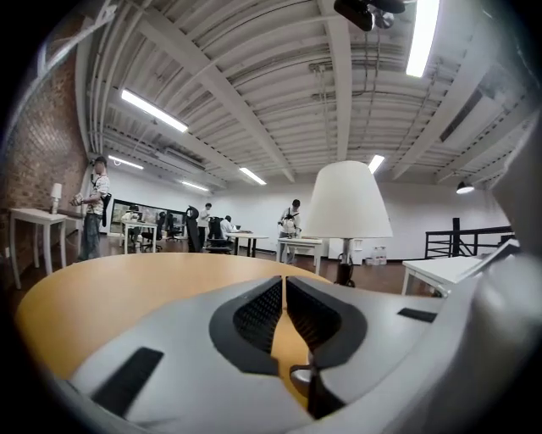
[request] What depth does the camera see the surface at (310, 110) at? Answer in a sentence.
[reply] The surface at (310, 110) has a depth from the camera of 5.9 ft.
[request] Report the depth value at the surface at (343, 114). Answer in a sentence.
[reply] From the lens, the surface at (343, 114) is about 4.8 ft away.
[request] Depth estimate for the surface at (172, 206), please. Answer in a sentence.
[reply] The estimated depth of the surface at (172, 206) from the camera is 13.9 ft.
[request] Can you tell how far the surface at (205, 285) is from the camera? Answer in a sentence.
[reply] Measured from the camera, the surface at (205, 285) is 1.1 ft away.
[request] Camera-to-surface at (340, 130) range? Answer in a sentence.
[reply] The surface at (340, 130) appears at a camera distance of 5.9 ft.
